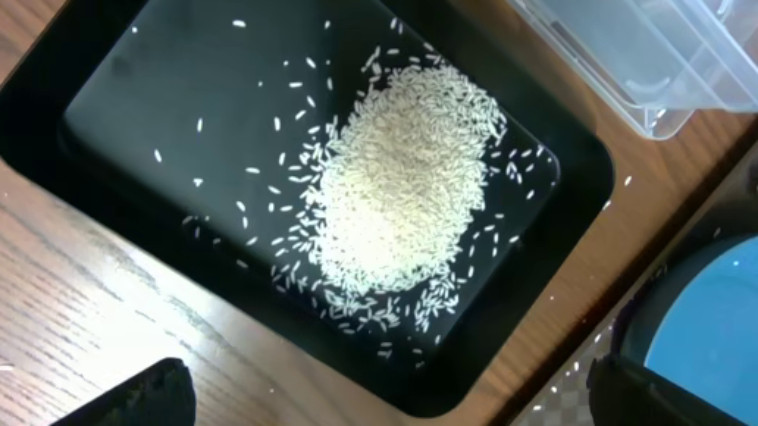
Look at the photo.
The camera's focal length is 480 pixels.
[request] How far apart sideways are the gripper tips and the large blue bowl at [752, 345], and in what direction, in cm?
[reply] 27.1 cm to the right.
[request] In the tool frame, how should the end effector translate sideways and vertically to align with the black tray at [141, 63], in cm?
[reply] 12.7 cm to the left, 3.4 cm up.
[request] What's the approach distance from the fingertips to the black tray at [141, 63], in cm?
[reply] 18.3 cm.
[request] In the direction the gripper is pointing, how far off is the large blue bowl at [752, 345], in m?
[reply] 0.201 m.
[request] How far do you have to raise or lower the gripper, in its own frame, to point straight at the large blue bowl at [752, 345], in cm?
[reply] 17.1 cm down.
